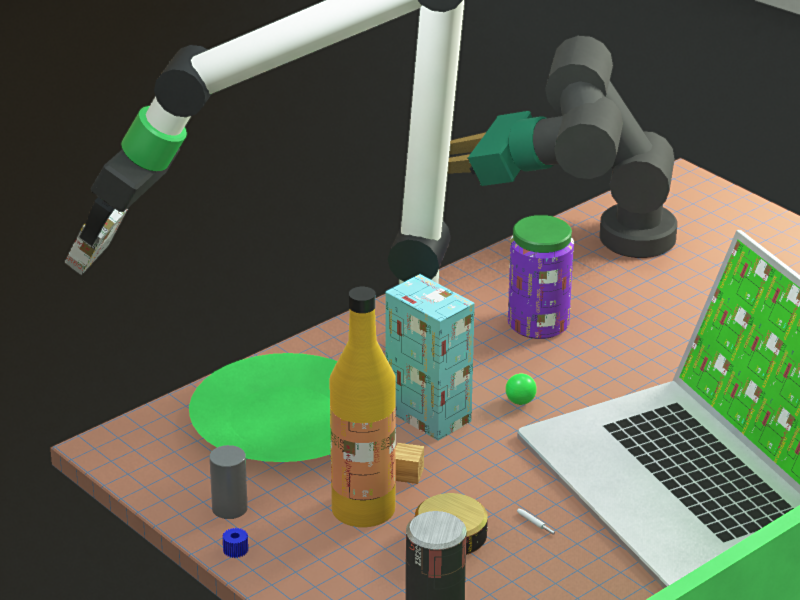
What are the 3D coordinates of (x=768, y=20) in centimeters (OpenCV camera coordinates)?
(96.8, -73.4, 585.9)

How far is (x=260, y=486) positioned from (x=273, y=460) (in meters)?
0.04

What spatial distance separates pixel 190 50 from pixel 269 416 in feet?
1.55

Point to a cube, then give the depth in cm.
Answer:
[409, 463], 268.8 cm

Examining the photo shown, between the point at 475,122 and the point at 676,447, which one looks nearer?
the point at 676,447

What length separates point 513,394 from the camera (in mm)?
2824

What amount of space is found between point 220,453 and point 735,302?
67.5 cm

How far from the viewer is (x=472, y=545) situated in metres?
2.58

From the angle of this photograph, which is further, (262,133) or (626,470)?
(262,133)

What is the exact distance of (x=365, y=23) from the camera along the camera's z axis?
8.798 feet

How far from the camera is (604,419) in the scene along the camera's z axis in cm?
279.7

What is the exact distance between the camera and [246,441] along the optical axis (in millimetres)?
2767

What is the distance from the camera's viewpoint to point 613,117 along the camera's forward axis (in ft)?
9.86

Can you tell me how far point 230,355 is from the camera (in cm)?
449.6

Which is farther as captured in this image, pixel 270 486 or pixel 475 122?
pixel 475 122

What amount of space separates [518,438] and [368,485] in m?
0.26

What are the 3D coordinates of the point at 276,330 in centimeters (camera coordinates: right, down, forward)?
(-25.3, 6.3, 457.5)

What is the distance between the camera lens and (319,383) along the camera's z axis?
9.415ft

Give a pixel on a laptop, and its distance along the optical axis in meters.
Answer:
(696, 429), 2.778 meters
